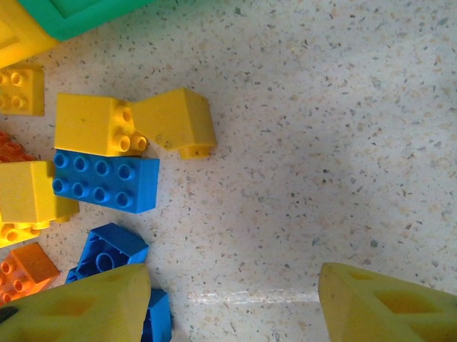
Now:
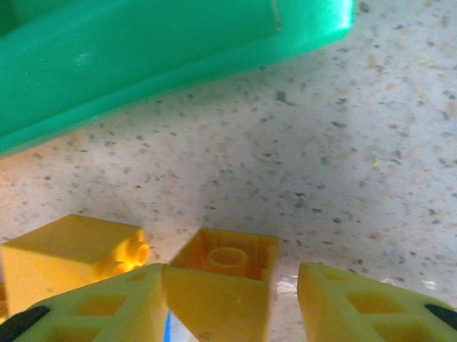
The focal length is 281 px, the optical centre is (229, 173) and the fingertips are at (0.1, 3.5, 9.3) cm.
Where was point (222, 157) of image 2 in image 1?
[201, 52]
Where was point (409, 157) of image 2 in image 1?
[312, 43]
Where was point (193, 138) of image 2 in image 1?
[184, 41]
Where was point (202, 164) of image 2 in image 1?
[188, 58]
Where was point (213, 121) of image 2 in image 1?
[197, 29]
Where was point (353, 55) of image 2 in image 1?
out of view
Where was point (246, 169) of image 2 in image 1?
[215, 59]
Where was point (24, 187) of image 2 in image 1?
[70, 85]
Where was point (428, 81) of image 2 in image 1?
out of view
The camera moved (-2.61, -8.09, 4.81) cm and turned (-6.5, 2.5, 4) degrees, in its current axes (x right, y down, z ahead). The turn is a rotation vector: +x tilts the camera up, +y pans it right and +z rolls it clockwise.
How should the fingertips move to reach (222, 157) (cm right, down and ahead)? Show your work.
Match in image 1: (201, 52)
Lens distortion: small
Without the rotation = (201, 52) rotated by (6.5, -2.5, -4) degrees = (176, 14)
Disparity in y = 14 - 157 = -143 px
Pixels from centre = 14 - 173 = -159 px
Depth = (focal length × move down - pixels from centre × move ahead) / disparity = (281 × (-8.09) - (-159) × 4.81) / (-143) = (-2273.29 - (-764.79)) / (-143) = -1508.5 / (-143) = 10.5 cm
Right of the camera = (x - centre x) × depth / focal length = (222 - 229) × 10.5 / 281 = -0.3 cm
Down from the camera = (y - centre y) × depth / focal length = (157 - 173) × 10.5 / 281 = -0.6 cm
From the fingertips = (right, down, depth) - fingertips = (-0.3, -0.6, 10.5) - (0.1, 3.5, 9.3) = (-0.4, -4.1, 1.2) cm
Between the fingers? no
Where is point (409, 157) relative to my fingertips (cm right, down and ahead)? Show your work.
Match in image 1: (312, 43)
Lens distortion: small
Without the rotation = (312, 43) rotated by (6.5, -2.5, -4) degrees = (293, -2)
Disparity in y = -2 - 157 = -159 px
Pixels from centre = -2 - 173 = -175 px
Depth = (focal length × move down - pixels from centre × move ahead) / disparity = (281 × (-8.09) - (-175) × 4.81) / (-159) = (-2273.29 - (-841.75)) / (-159) = -1431.54 / (-159) = 9.0 cm
Right of the camera = (x - centre x) × depth / focal length = (409 - 229) × 9.0 / 281 = 5.8 cm
Down from the camera = (y - centre y) × depth / focal length = (157 - 173) × 9.0 / 281 = -0.5 cm
From the fingertips = (right, down, depth) - fingertips = (5.8, -0.5, 9.0) - (0.1, 3.5, 9.3) = (5.7, -4.0, -0.3) cm
Between the fingers? no
